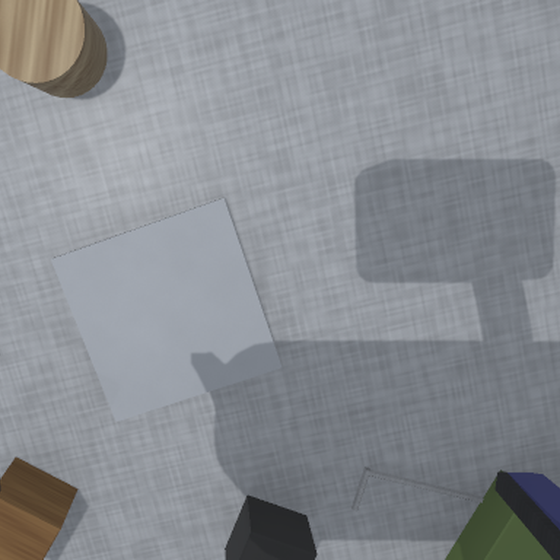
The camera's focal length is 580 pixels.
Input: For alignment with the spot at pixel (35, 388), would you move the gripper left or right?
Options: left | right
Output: left
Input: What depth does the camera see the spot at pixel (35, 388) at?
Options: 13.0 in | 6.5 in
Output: 13.0 in
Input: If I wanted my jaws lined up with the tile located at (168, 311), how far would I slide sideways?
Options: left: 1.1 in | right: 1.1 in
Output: left: 1.1 in
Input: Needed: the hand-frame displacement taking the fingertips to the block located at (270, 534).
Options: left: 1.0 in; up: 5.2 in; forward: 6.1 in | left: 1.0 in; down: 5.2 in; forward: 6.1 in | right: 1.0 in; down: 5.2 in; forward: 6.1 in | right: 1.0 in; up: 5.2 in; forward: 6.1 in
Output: right: 1.0 in; down: 5.2 in; forward: 6.1 in
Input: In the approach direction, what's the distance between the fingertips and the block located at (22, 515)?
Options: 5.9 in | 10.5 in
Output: 5.9 in
